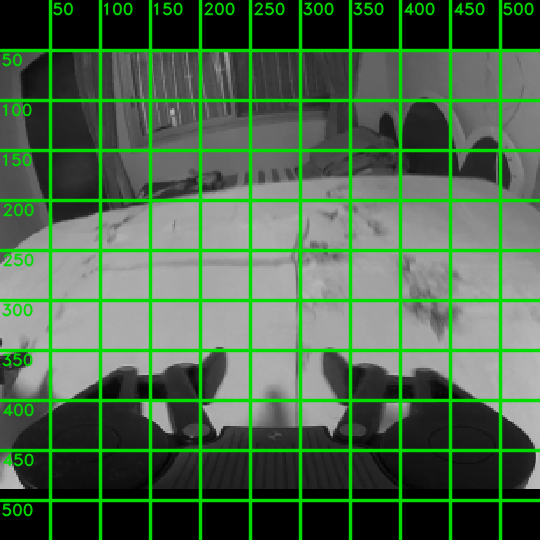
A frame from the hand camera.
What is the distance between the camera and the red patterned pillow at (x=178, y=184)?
about 61.6 inches
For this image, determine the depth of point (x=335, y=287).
about 12.6 inches
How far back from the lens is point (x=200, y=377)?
about 3.5 inches
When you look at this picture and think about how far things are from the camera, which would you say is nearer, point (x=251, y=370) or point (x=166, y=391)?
point (x=166, y=391)
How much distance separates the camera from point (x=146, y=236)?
about 20.0 inches
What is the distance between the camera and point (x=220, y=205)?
about 23.7 inches
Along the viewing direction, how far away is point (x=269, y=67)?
about 64.4 inches
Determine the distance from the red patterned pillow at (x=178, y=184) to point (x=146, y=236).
about 47.4 inches
